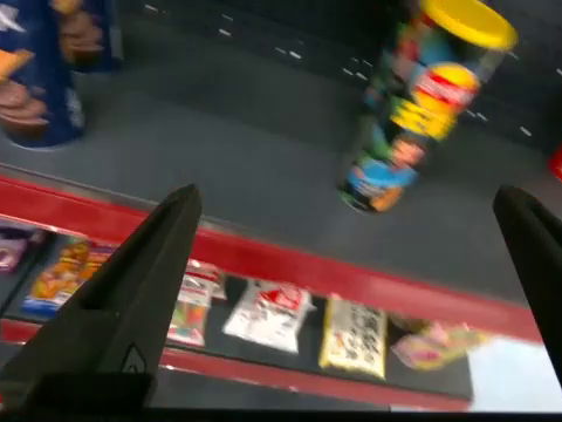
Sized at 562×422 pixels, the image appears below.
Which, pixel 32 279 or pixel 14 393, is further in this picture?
pixel 32 279

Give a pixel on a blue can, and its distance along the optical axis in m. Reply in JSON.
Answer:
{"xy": [24, 70], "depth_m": 0.300}

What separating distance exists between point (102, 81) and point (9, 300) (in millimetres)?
459

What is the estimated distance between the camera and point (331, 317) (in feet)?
2.48

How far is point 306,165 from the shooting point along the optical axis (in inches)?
16.39

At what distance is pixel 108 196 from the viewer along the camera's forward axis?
35.0 cm

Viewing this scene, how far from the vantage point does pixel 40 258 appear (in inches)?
28.57

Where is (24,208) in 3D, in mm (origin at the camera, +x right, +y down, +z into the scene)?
(-221, -3, 352)

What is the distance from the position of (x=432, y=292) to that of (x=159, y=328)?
0.32 metres

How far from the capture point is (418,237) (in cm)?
39.2

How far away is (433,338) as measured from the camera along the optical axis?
0.68 meters

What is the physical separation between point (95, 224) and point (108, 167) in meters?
0.05

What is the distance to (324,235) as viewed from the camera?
14.31 inches

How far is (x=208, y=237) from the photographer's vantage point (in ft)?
1.13

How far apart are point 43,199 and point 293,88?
0.31m

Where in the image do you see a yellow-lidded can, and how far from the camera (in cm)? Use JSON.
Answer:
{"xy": [418, 111], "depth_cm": 29.2}

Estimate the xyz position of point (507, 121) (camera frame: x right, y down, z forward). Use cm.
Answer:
(34.6, -13.7, 55.5)

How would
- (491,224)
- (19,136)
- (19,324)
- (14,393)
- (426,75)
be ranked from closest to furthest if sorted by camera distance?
(14,393)
(426,75)
(19,136)
(491,224)
(19,324)

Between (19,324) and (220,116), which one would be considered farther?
(19,324)
